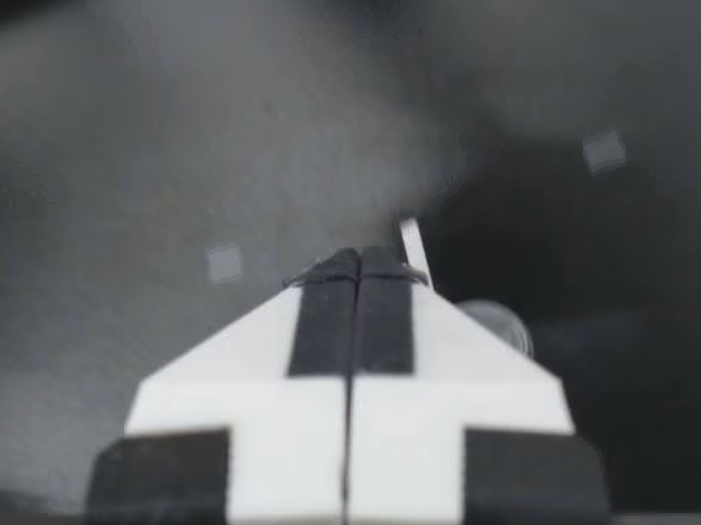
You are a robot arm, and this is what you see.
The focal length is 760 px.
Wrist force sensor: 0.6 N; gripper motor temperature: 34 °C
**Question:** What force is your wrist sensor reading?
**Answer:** 0.6 N

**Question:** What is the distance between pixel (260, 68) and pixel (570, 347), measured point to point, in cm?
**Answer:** Approximately 28.3 centimeters.

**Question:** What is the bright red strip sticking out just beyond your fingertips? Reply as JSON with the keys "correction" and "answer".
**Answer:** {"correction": "The strip is white, not bright red.", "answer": "It is a thin, straight white strip; I can't tell exactly what object it is."}

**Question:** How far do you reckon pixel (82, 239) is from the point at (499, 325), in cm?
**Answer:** Approximately 27.0 centimeters.

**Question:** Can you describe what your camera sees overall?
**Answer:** My black-and-white gripper fills the lower middle of the view, pointing at a dark grey, blurry surface. Just past its right side are a thin white strip and a round, clear-looking object partly hidden by the gripper. Two small pale grey squares also show, one on the left and one at the upper right.

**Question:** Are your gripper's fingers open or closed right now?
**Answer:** Closed, or very nearly so

